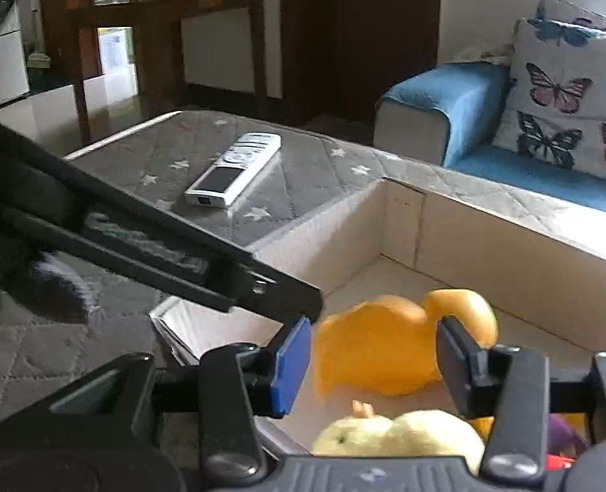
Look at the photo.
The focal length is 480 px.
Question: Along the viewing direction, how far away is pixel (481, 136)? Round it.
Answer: 134 cm

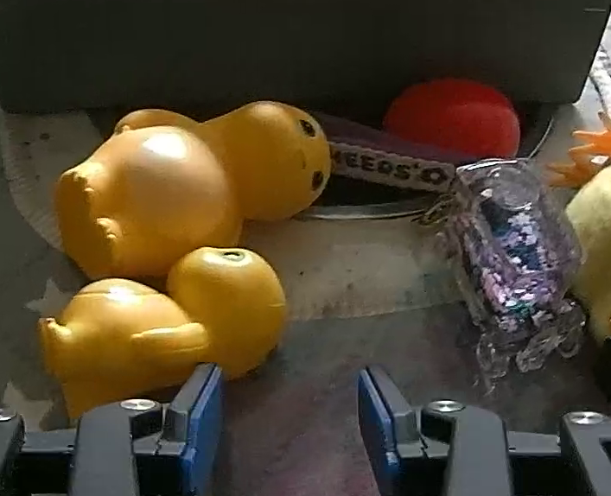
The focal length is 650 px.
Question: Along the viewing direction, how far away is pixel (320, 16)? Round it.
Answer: 24 cm

